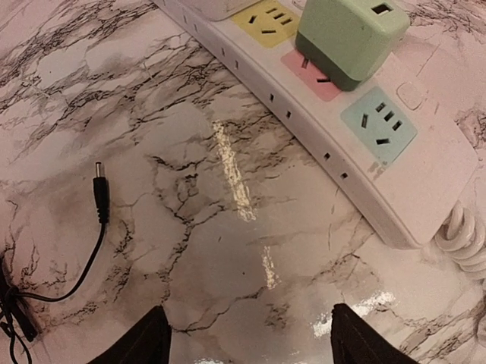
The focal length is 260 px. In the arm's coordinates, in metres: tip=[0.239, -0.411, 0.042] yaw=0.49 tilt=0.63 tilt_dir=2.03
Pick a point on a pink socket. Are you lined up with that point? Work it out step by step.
Pink socket: at (315, 76)
Spot straight below the gripper: (248, 300)
Offset right in the picture ≈ 0.034 m
Offset up in the picture ≈ 0.111 m
Picture right, in the arm's axes = (cos(yaw), sin(yaw)) = (cos(0.49), sin(0.49)) = (0.882, 0.471)
Picture up, in the arm's axes = (-sin(yaw), cos(yaw)) = (-0.471, 0.882)
Move = offset right × picture right + offset up × picture up = 0.034 × (0.882, 0.471) + 0.111 × (-0.471, 0.882) = (-0.022, 0.114) m
New position = tip + move = (0.239, -0.411) + (-0.022, 0.114) = (0.217, -0.297) m
Distance to move = √((-0.022)² + 0.114²) = 0.116 m
Lined up (within 0.02 m)? 0.116 ≥ 0.02, so no
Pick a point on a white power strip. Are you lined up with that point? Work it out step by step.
White power strip: at (425, 174)
Spot straight below the gripper: (248, 300)
Offset right in the picture ≈ 0.089 m
Offset up in the picture ≈ 0.060 m
Picture right, in the arm's axes = (cos(yaw), sin(yaw)) = (cos(0.49), sin(0.49)) = (0.882, 0.471)
Picture up, in the arm's axes = (-sin(yaw), cos(yaw)) = (-0.471, 0.882)
Move = offset right × picture right + offset up × picture up = 0.089 × (0.882, 0.471) + 0.060 × (-0.471, 0.882) = (0.050, 0.095) m
New position = tip + move = (0.239, -0.411) + (0.050, 0.095) = (0.289, -0.316) m
Distance to move = √(0.050² + 0.095²) = 0.107 m
Lined up (within 0.02 m)? 0.107 ≥ 0.02, so no
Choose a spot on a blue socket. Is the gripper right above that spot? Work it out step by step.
Blue socket: at (378, 125)
Spot straight below the gripper: (248, 300)
Offset right in the picture ≈ 0.064 m
Offset up in the picture ≈ 0.085 m
Picture right, in the arm's axes = (cos(yaw), sin(yaw)) = (cos(0.49), sin(0.49)) = (0.882, 0.471)
Picture up, in the arm's axes = (-sin(yaw), cos(yaw)) = (-0.471, 0.882)
Move = offset right × picture right + offset up × picture up = 0.064 × (0.882, 0.471) + 0.085 × (-0.471, 0.882) = (0.016, 0.105) m
New position = tip + move = (0.239, -0.411) + (0.016, 0.105) = (0.255, -0.306) m
Distance to move = √(0.016² + 0.105²) = 0.106 m
Lined up (within 0.02 m)? 0.106 ≥ 0.02, so no
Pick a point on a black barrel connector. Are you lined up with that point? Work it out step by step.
Black barrel connector: at (100, 199)
Spot straight below the gripper: (248, 300)
Offset right in the picture ≈ -0.084 m
Offset up in the picture ≈ 0.054 m
Picture right, in the arm's axes = (cos(yaw), sin(yaw)) = (cos(0.49), sin(0.49)) = (0.882, 0.471)
Picture up, in the arm's axes = (-sin(yaw), cos(yaw)) = (-0.471, 0.882)
Move = offset right × picture right + offset up × picture up = -0.084 × (0.882, 0.471) + 0.054 × (-0.471, 0.882) = (-0.100, 0.008) m
New position = tip + move = (0.239, -0.411) + (-0.100, 0.008) = (0.139, -0.403) m
Distance to move = √((-0.100)² + 0.008²) = 0.100 m
Lined up (within 0.02 m)? 0.100 ≥ 0.02, so no
